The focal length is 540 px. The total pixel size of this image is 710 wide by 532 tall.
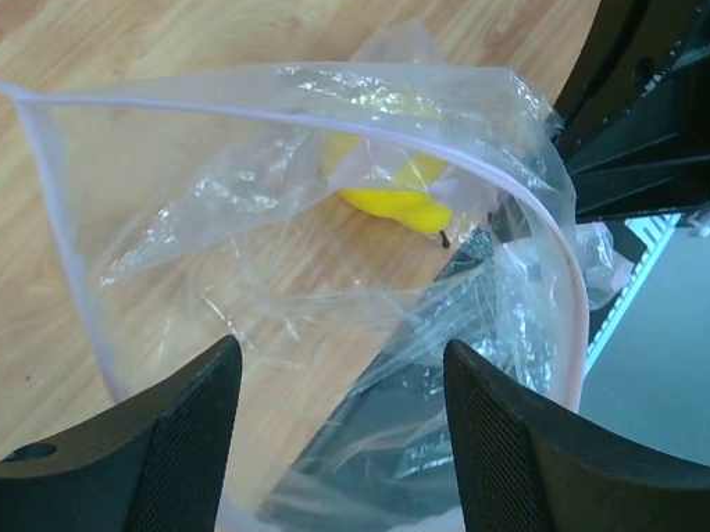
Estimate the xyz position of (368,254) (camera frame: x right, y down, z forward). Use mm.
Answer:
(8, -7, 333)

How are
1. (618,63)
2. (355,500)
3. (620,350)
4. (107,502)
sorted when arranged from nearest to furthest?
(107,502) → (618,63) → (355,500) → (620,350)

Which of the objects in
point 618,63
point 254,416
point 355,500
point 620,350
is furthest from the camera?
point 620,350

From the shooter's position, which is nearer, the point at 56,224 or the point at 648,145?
the point at 648,145

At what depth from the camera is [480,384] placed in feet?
0.362

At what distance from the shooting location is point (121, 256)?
0.919 ft

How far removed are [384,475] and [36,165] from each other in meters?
0.260

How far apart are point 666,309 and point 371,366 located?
0.830ft

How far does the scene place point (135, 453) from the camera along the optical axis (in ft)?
0.244

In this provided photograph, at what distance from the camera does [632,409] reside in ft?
1.338

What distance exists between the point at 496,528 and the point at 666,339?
394 mm

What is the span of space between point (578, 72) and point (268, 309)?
196 millimetres

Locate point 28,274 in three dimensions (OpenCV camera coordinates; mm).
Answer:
(-161, 4, 263)

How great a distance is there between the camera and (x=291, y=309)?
314mm

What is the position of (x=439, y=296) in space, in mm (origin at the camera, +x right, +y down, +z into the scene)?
(54, 20, 350)

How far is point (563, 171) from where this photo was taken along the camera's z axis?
0.623ft

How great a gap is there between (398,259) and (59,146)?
19.8 cm

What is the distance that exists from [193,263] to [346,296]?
91 millimetres

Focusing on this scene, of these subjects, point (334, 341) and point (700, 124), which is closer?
point (700, 124)

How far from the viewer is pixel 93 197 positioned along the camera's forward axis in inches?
10.87

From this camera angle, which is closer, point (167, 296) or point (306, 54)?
point (167, 296)

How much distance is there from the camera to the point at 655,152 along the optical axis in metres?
0.193

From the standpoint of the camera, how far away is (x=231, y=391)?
13.4 cm
